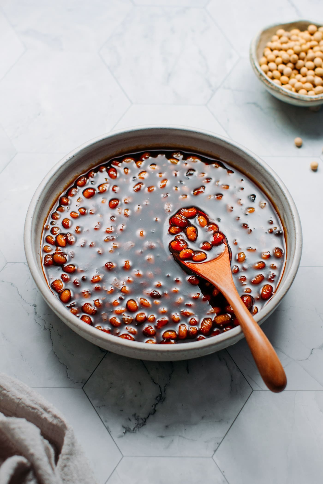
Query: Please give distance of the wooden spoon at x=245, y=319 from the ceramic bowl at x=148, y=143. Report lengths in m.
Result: Roughly 0.180 m
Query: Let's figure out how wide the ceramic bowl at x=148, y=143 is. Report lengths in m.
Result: Roughly 0.216 m
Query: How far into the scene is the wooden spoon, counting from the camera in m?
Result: Roughly 0.457 m
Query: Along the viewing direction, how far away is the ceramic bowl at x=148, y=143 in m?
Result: Roughly 0.551 m
